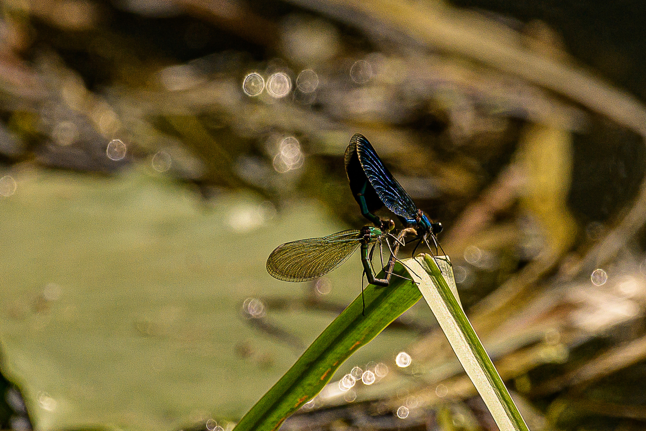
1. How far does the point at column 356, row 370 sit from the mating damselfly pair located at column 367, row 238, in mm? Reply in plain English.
About 80 mm apart.
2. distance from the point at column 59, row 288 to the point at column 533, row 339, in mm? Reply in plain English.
191 mm
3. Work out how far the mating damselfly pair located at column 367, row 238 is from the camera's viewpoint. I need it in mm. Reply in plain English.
It's roughly 254 mm from the lens.
